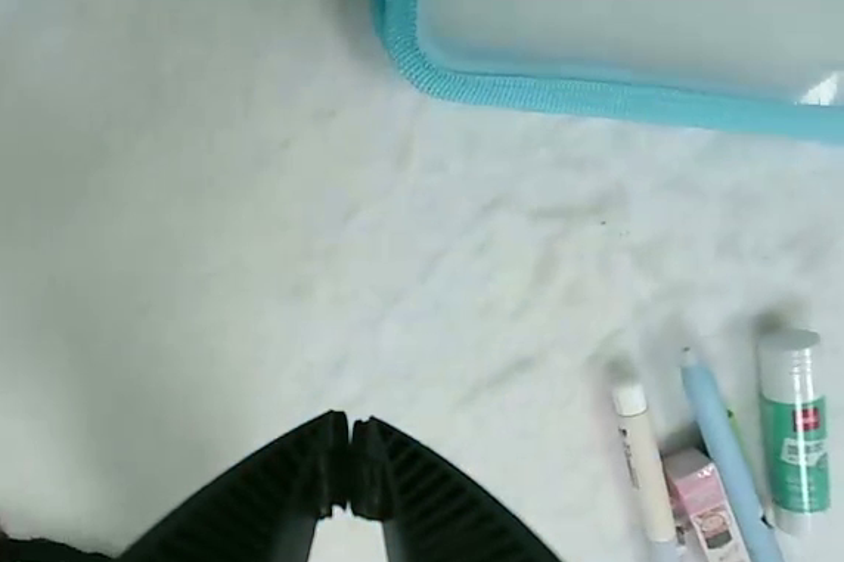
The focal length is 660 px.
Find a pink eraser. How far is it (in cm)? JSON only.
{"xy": [704, 518], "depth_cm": 25.5}
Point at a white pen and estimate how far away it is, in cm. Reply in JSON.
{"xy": [641, 484], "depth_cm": 25.1}
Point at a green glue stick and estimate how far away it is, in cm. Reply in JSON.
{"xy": [793, 434], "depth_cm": 24.5}
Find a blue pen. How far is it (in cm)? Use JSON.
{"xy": [729, 484], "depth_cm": 25.3}
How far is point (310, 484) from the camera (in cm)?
11.6
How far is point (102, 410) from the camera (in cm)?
24.1
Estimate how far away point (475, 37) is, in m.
0.208
